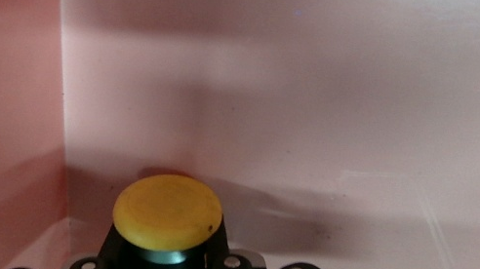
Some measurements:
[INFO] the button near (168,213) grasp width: 3.9 centimeters
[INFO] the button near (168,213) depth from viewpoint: 13.2 centimeters
